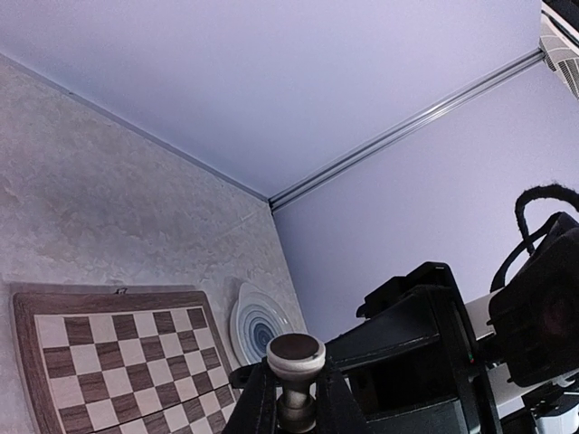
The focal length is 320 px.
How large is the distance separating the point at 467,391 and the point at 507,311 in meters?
0.04

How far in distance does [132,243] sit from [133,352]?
16.6cm

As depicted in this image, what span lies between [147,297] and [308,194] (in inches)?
25.19

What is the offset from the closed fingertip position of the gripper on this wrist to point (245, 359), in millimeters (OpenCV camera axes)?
(-73, 175, 377)

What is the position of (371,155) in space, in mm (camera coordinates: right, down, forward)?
(226, -175, 866)

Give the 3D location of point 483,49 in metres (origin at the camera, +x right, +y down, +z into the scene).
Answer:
(0.480, -0.420, 0.619)

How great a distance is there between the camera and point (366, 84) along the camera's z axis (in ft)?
2.14

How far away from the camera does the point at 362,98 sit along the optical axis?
68.9cm

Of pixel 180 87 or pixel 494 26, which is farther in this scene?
pixel 494 26

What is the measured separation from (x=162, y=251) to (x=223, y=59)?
1.110 ft

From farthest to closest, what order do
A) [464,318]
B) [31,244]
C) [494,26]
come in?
1. [494,26]
2. [31,244]
3. [464,318]

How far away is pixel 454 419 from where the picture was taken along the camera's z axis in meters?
0.09

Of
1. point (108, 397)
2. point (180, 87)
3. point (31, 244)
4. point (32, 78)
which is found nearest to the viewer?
point (108, 397)

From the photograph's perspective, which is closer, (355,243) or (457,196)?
(457,196)

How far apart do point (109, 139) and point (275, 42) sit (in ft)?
1.07

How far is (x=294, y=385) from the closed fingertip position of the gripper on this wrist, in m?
0.02

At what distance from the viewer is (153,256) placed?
441mm

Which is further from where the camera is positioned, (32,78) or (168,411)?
(32,78)

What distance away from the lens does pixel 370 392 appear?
12.8 cm

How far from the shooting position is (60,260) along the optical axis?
0.30 meters

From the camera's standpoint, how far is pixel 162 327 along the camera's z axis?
363 millimetres

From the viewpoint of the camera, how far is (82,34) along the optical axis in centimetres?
35.7

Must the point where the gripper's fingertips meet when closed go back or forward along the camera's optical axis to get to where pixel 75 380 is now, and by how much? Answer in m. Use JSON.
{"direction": "forward", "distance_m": 0.137}

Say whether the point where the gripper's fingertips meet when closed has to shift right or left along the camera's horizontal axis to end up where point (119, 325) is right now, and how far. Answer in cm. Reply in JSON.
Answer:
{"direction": "left", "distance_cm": 19.4}

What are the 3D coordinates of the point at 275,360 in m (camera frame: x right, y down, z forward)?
(-0.004, 0.039, 0.081)

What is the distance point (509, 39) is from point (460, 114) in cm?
26.0

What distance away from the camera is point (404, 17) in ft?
1.66
